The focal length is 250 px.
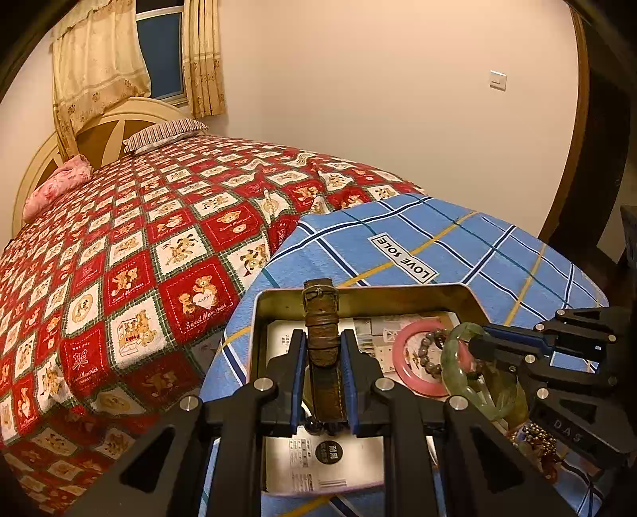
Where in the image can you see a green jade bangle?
[478, 382]

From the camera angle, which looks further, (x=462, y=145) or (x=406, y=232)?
(x=462, y=145)

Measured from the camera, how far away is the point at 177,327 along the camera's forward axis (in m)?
0.241

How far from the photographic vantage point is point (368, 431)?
0.065 metres

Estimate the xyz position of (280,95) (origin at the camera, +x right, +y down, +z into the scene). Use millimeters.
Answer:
(-355, -1545, 1680)

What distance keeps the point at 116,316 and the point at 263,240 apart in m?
0.235

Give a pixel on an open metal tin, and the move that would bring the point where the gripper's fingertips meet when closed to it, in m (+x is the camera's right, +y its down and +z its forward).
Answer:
(358, 300), offset (0.033, -0.012, 0.080)

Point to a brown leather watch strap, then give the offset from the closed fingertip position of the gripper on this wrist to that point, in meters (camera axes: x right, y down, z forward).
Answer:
(323, 338), offset (0.001, -0.004, -0.017)

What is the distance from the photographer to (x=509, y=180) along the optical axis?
2.974ft

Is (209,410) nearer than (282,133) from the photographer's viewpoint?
Yes

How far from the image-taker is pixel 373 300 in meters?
0.212

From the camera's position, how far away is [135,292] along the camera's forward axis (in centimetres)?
25.5

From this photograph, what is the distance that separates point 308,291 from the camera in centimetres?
12.2

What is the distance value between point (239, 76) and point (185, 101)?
22.37 inches

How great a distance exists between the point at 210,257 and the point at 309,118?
1.775 metres

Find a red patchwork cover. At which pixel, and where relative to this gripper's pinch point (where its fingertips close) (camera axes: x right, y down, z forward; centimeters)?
(139, 247), offset (-29.5, -7.9, 18.8)

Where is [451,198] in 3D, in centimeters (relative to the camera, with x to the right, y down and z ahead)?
(74.5, -43.2, 121.1)

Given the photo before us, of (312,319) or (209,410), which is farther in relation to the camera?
(312,319)

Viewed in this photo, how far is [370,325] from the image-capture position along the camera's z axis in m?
0.223

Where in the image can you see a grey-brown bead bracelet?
[430,354]

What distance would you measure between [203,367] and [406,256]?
307mm

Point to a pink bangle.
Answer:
(399, 359)

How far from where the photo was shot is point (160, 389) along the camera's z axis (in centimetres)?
24.9
